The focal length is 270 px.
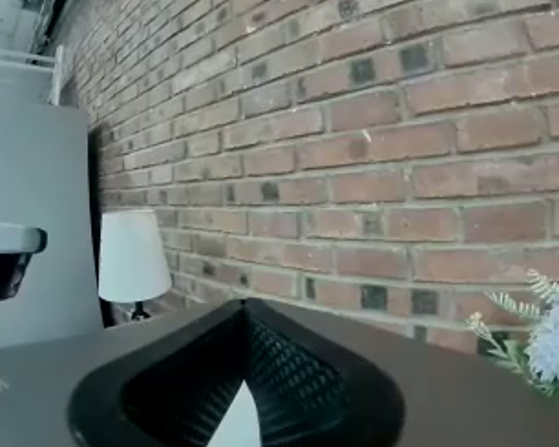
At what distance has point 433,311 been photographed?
38.9cm

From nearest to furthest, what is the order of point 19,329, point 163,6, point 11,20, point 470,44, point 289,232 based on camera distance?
1. point 470,44
2. point 289,232
3. point 163,6
4. point 19,329
5. point 11,20

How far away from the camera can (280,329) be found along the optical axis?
0.313ft

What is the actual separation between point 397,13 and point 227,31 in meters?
0.36

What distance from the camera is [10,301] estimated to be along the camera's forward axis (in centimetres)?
67.3

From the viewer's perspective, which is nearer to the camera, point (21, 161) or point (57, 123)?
point (21, 161)

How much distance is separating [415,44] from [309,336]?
0.42 m

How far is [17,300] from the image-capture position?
2.276ft

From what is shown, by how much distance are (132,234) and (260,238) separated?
25.8cm

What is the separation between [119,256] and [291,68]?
49.3 cm

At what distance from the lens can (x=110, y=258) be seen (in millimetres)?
504

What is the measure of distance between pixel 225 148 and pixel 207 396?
1.730 ft

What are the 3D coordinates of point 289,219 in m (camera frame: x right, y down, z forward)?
(0.018, -0.006, 0.501)

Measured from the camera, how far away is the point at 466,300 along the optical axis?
1.179ft

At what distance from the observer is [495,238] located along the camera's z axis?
326 millimetres

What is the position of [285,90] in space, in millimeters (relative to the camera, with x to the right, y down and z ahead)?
(15, -238, 455)

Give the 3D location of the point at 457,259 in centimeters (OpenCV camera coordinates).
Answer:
(24.7, 5.8, 35.9)

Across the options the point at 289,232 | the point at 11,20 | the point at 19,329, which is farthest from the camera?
the point at 11,20

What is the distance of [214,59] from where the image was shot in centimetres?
53.7

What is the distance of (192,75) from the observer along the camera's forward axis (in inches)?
23.09

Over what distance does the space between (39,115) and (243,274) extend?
0.89 m

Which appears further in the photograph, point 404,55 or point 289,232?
point 289,232

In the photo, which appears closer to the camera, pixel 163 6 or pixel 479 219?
pixel 479 219
